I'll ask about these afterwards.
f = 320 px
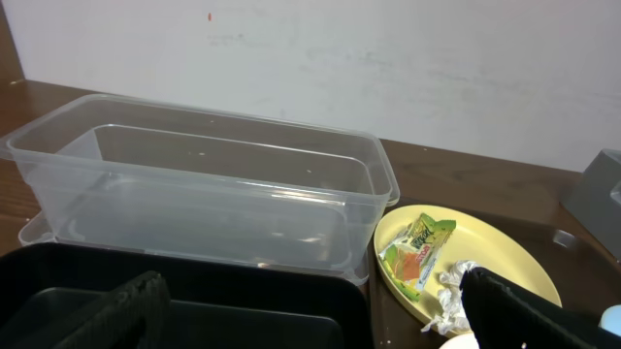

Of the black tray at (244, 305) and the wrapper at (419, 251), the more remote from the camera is the wrapper.
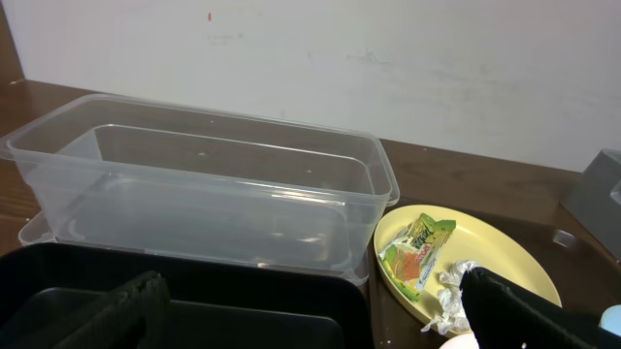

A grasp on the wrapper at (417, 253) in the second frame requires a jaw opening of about forty-eight millimetres.
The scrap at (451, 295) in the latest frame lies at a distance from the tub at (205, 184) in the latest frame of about two hundred forty-three millimetres.
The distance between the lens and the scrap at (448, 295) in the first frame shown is two hundred ninety-one millimetres.
